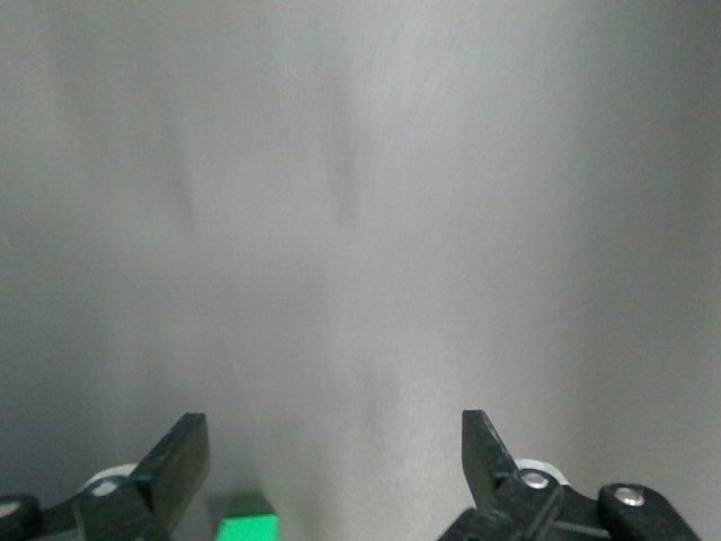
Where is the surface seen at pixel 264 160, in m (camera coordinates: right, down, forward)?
(-0.058, -0.067, 0.253)

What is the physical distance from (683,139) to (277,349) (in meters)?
0.28

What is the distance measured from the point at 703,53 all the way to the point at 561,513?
29.4 centimetres

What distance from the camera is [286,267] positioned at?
0.868ft

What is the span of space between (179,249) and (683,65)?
321 millimetres

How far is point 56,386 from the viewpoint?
26.6cm

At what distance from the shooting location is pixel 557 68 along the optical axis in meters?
0.26

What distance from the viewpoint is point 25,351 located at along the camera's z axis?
261 millimetres

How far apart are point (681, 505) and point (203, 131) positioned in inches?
16.17

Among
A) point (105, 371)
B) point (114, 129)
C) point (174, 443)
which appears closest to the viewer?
point (174, 443)

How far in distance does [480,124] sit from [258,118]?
0.13m

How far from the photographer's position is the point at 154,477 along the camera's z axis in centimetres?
11.5

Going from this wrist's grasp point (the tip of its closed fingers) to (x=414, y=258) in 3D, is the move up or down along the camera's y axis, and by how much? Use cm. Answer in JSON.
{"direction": "up", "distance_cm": 7.3}

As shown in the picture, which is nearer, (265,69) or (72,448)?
(265,69)

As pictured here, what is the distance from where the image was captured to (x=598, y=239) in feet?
0.90

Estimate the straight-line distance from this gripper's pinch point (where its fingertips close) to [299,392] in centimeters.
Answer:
11.9

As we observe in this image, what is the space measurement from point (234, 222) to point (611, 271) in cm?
23.8

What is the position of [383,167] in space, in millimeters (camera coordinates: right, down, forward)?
(12, -64, 258)

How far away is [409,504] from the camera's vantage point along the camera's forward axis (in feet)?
0.98

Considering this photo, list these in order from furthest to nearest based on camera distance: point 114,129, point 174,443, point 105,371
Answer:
point 105,371 → point 114,129 → point 174,443

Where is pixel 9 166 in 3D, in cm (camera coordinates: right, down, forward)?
(-19.9, -6.1, 24.3)

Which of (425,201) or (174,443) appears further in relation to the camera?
(425,201)

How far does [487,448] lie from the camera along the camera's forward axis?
0.12m

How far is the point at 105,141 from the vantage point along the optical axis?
0.24 meters

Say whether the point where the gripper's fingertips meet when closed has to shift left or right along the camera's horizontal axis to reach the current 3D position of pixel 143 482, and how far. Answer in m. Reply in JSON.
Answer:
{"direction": "left", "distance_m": 0.047}

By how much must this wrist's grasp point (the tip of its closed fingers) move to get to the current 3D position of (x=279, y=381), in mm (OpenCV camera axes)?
(-43, 5, 112)

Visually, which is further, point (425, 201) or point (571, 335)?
point (571, 335)
